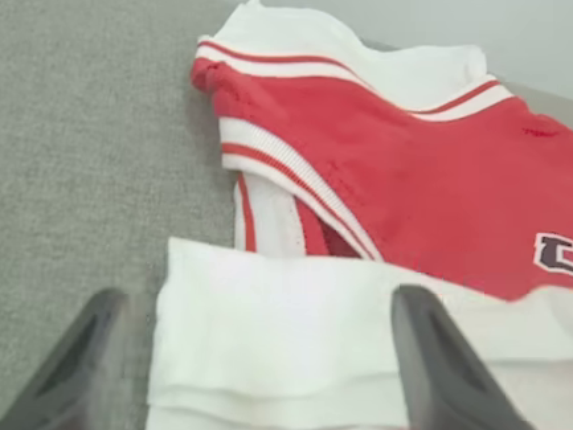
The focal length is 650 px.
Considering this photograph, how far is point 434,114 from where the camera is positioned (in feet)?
1.006

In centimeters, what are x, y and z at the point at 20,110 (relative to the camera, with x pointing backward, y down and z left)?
(-21.6, -3.5, 8.9)

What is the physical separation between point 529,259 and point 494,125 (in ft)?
0.303

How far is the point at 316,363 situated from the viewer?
6.40 inches

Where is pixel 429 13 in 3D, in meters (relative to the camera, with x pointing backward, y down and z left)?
(-0.578, -0.170, -0.122)

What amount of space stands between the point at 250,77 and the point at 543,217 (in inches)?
5.35

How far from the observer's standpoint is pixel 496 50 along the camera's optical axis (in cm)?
60.5

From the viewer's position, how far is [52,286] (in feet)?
0.547

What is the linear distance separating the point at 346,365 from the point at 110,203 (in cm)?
8.8

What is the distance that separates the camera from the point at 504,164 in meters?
0.299

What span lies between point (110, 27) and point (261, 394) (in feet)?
0.648

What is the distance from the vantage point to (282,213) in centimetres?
20.6

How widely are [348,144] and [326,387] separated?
12.4cm

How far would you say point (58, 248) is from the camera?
6.97 inches

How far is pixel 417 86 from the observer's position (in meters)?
0.319

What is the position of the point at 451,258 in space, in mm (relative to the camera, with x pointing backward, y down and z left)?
(-232, 16, -59)

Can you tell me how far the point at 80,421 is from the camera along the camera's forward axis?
0.263 feet
